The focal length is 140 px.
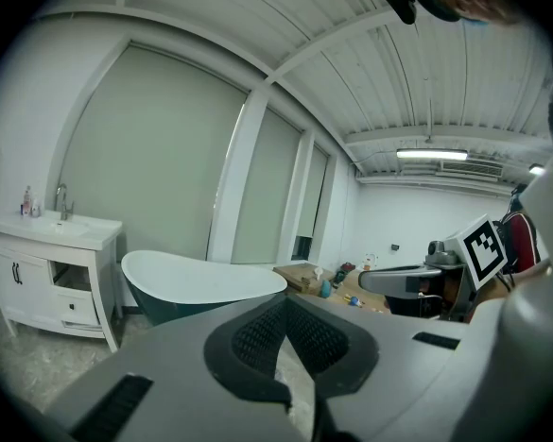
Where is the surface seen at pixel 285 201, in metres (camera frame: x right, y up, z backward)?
(0.136, 0.283, -2.060)

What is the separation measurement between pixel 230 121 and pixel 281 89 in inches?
33.99

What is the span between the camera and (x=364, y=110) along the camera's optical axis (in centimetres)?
157.9

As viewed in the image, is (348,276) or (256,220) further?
(256,220)

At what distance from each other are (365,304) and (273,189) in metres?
1.69

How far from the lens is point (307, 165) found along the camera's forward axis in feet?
6.54

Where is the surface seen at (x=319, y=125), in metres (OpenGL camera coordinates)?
(0.714, 1.617, -2.065)

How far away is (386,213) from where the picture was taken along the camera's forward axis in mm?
2940

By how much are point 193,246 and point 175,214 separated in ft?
1.17

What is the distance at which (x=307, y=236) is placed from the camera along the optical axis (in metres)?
2.53

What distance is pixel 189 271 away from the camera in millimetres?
1085

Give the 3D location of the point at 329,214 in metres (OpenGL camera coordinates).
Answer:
(0.985, 0.116, -2.550)

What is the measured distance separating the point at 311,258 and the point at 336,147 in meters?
2.21

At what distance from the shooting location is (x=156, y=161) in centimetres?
100.7

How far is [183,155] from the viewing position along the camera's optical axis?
3.783 feet

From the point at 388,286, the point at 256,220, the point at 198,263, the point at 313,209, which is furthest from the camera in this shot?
the point at 313,209

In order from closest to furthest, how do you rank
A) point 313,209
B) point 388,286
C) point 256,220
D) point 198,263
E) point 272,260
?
point 388,286 < point 198,263 < point 256,220 < point 272,260 < point 313,209

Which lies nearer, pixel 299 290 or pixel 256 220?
pixel 299 290

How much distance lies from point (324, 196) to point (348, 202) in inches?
33.60

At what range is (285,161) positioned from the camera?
1958 millimetres

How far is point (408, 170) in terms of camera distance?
2304 mm

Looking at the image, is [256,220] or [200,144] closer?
[200,144]

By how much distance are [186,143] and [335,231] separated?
9.160ft
